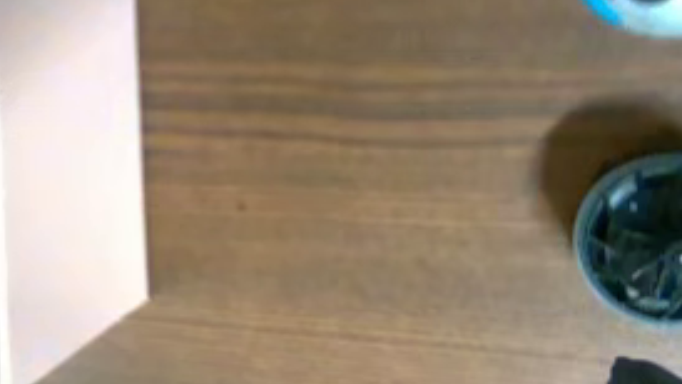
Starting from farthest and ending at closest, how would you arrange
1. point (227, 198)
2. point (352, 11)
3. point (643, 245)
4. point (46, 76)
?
1. point (227, 198)
2. point (352, 11)
3. point (643, 245)
4. point (46, 76)

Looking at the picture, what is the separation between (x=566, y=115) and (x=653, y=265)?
5.4 centimetres

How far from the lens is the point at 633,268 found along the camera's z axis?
0.872 feet

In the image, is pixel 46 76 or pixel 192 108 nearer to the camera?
pixel 46 76

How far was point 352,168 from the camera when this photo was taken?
30.1 cm

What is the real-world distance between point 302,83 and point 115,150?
7.3cm

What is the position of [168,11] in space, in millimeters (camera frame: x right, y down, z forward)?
(-66, -70, 302)

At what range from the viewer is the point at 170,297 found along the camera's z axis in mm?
323

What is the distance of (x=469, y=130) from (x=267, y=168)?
73 mm

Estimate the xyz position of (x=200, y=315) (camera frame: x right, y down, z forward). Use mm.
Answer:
(-56, 49, 323)

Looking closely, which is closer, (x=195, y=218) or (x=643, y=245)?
(x=643, y=245)

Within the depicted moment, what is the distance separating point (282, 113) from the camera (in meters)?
0.301

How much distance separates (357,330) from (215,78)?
107 mm

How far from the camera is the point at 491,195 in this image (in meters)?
0.294

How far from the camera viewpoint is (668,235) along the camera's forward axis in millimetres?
262

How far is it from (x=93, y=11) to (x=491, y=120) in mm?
142

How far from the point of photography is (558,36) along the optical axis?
28.1 centimetres

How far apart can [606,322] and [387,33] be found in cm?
12.1

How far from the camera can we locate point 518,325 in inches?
11.86

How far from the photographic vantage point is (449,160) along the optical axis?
0.966 feet

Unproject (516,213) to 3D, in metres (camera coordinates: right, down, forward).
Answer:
(0.057, 0.006, 0.294)

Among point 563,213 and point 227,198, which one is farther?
point 227,198

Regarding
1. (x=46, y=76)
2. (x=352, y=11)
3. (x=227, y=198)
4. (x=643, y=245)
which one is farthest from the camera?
(x=227, y=198)
